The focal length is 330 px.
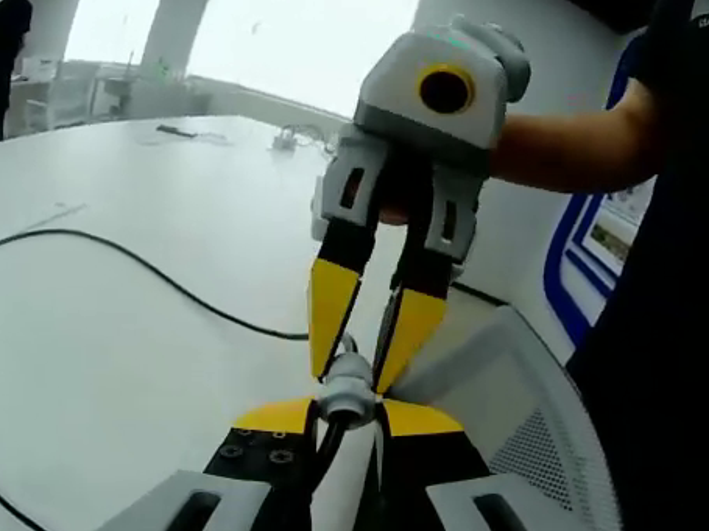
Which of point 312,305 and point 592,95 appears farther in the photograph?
point 592,95

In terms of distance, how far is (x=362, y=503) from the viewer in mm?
238

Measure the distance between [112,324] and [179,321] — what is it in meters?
0.081

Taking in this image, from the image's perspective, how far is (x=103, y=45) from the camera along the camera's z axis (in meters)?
2.206

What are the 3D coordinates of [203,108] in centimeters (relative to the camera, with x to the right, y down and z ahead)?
(-127.4, -132.4, 235.3)

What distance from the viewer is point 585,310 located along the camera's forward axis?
1545mm

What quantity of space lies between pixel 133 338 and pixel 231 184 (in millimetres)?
566

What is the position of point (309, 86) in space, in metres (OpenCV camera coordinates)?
(-0.324, -1.302, 2.138)

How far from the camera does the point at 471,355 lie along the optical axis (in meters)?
0.317

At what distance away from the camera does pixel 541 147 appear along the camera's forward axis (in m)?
0.276

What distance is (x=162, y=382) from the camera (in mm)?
260

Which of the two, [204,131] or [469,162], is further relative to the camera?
[204,131]

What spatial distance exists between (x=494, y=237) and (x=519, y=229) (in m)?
0.198

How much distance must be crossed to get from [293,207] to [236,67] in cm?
216.3

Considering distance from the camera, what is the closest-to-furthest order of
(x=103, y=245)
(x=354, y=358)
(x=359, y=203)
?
(x=354, y=358)
(x=359, y=203)
(x=103, y=245)

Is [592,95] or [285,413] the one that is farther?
[592,95]

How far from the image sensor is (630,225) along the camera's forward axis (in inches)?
51.21

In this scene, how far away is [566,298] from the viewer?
5.765 feet

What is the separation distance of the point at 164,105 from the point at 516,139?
186.9 centimetres

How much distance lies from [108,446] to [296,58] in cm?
252.9

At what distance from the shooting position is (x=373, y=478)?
0.263 m

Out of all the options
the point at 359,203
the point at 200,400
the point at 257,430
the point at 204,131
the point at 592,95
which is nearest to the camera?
the point at 257,430

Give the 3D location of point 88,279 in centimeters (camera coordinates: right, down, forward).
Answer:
(-33.6, 2.1, 31.8)
